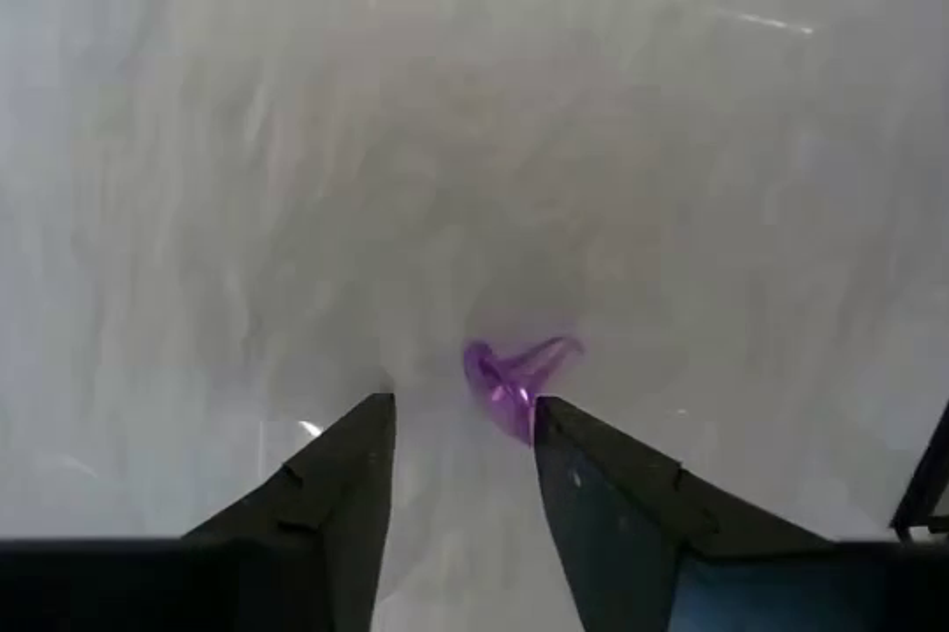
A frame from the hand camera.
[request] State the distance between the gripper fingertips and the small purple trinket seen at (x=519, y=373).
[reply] 1.4 cm
